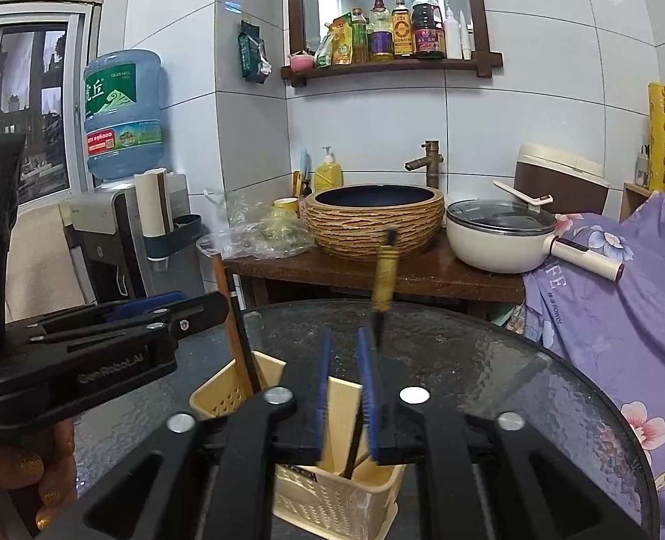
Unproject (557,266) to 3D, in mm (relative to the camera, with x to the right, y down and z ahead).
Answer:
(499, 1, 578)

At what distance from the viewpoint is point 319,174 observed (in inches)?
42.61

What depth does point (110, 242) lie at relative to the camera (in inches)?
28.55

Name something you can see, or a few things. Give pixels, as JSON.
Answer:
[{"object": "purple floral cloth", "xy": [653, 310]}]

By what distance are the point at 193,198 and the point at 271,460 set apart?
98.3cm

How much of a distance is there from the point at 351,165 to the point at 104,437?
3.535ft

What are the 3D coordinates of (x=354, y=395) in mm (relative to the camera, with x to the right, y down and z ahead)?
(14, 86, 206)

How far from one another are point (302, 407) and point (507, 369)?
42.2 centimetres

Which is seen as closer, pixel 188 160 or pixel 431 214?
pixel 431 214

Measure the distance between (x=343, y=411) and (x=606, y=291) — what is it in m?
0.616

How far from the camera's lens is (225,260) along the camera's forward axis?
882 millimetres

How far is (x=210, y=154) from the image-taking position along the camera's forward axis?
0.832m

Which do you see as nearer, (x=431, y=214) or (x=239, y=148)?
(x=431, y=214)

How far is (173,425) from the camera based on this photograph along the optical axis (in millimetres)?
67

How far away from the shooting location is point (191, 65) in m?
0.734

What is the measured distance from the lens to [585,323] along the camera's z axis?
19.47 inches

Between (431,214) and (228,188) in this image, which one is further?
(228,188)

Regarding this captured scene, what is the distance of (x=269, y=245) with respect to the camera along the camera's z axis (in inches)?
34.38
